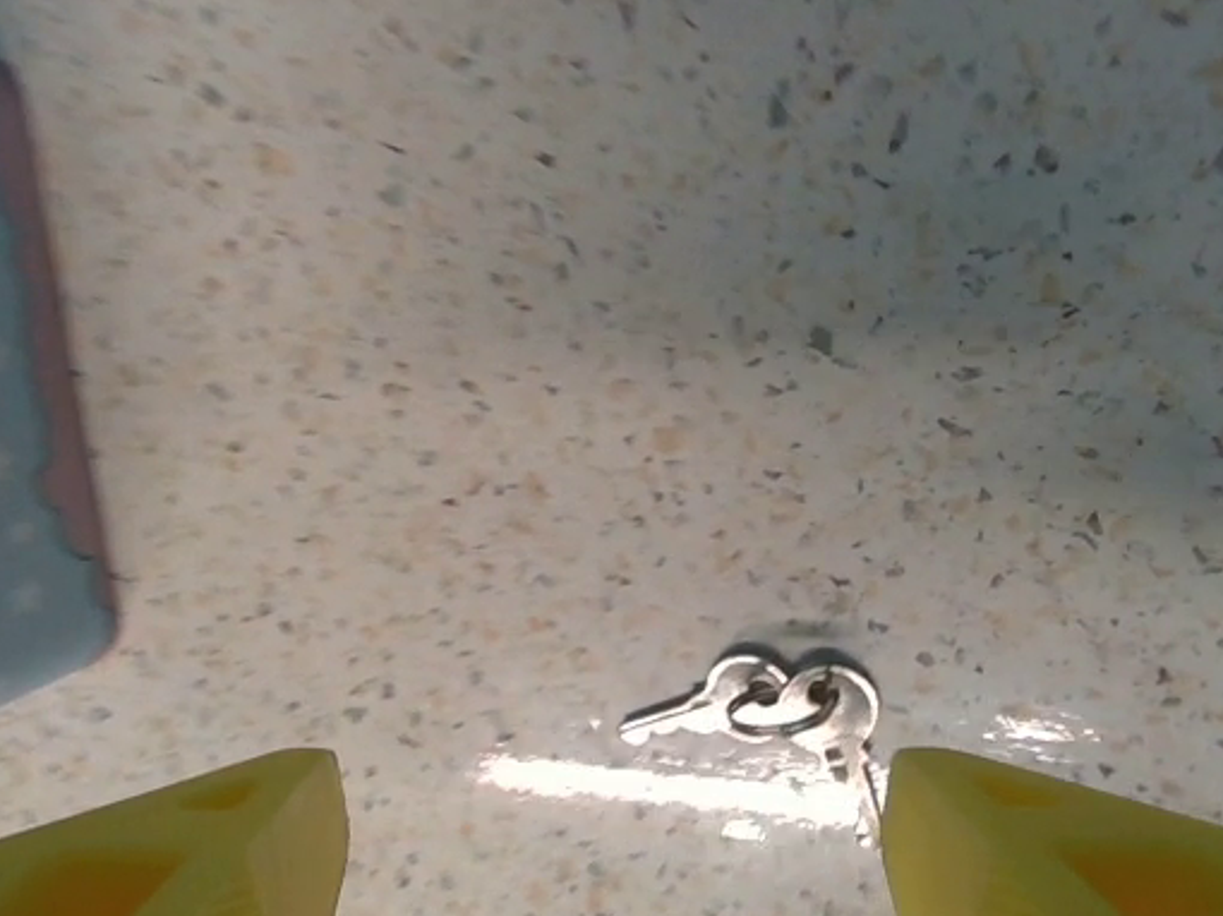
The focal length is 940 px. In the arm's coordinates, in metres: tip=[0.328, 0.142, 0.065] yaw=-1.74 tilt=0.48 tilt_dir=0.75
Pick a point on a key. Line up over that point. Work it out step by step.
Key: at (746, 677)
Going straight down, the gripper lands at: (745, 616)
Error right in the picture ≈ 0.001 m
Error up in the picture ≈ -0.010 m
Picture right, in the arm's axes = (cos(yaw), sin(yaw)) = (cos(-1.74), sin(-1.74)) = (-0.168, -0.986)
Picture up, in the arm's axes = (-sin(yaw), cos(yaw)) = (0.986, -0.168)
Move = error right × picture right + error up × picture up = 0.001 × (-0.168, -0.986) + (-0.010) × (0.986, -0.168) = (-0.010, 0.001) m
New position = tip + move = (0.328, 0.142) + (-0.010, 0.001) = (0.318, 0.143) m
Distance to move = √((-0.010)² + 0.001²) = 0.010 m
Lined up already (within 0.02 m)? 0.010 < 0.02, so yes
